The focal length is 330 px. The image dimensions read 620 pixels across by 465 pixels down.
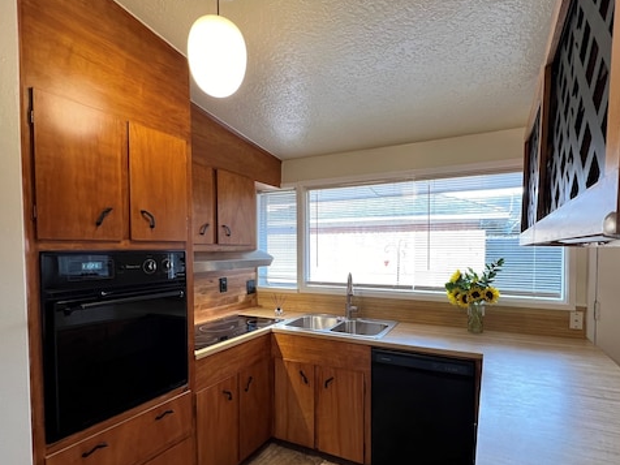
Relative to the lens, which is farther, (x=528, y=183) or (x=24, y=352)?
(x=528, y=183)

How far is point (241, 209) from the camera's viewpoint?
8.49 ft

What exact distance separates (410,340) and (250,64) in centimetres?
181

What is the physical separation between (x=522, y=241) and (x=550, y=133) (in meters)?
0.52

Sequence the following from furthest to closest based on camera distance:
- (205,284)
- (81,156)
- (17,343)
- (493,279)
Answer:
(205,284) → (493,279) → (81,156) → (17,343)

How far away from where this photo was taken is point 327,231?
2.92m

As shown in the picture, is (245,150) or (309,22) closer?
(309,22)

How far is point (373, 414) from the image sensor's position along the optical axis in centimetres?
198

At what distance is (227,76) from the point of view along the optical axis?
4.05ft

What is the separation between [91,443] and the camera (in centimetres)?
131

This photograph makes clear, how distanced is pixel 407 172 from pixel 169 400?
7.15ft

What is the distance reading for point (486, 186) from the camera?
2.28 m

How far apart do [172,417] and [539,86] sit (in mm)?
2092

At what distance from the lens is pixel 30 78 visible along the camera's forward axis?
4.19 ft

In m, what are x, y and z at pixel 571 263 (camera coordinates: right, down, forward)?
(1.67, 0.20, 1.94)

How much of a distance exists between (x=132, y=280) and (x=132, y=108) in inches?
31.0

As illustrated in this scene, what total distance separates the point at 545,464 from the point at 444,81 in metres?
1.71

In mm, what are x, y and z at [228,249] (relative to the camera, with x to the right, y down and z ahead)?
(-599, 142, 2495)

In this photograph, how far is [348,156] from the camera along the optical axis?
2.79m

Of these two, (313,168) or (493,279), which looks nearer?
(493,279)

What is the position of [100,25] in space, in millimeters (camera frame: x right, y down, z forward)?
(-854, -844, 1501)

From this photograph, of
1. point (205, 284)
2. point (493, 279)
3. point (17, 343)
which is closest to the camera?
point (17, 343)

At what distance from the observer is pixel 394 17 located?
1.37 metres
